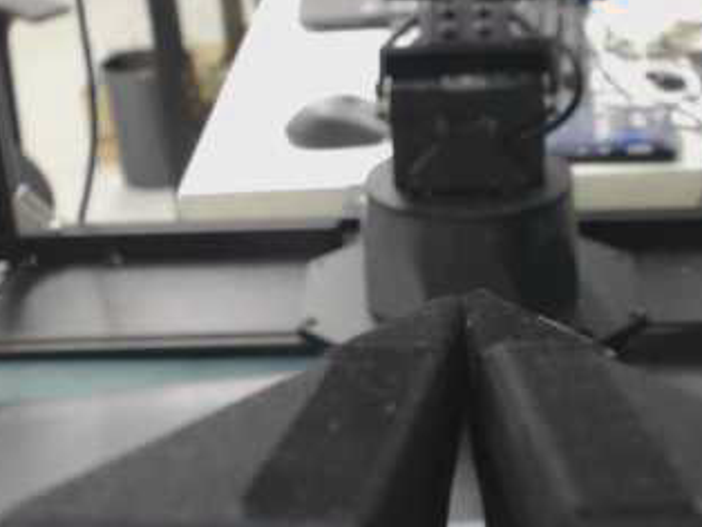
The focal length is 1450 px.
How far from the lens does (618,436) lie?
0.097m

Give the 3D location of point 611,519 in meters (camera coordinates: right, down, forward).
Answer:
(0.015, 0.015, 0.082)

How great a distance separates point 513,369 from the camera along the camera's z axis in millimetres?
115

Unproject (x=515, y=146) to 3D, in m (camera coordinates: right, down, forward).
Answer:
(0.075, -0.053, 0.657)

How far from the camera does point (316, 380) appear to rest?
4.67 inches

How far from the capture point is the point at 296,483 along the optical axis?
9.2 cm

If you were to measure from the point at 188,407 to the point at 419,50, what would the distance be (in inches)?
7.58

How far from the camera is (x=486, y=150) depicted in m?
0.657

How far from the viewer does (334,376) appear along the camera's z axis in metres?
0.120

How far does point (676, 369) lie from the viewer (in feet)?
2.244

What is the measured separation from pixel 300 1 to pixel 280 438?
1.517m

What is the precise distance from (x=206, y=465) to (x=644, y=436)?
2.9cm

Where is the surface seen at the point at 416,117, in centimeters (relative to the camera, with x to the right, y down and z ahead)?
(2.9, -6.5, 64.9)

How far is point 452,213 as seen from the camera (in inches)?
26.14

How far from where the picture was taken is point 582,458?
0.092 meters

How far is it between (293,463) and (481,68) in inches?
22.08
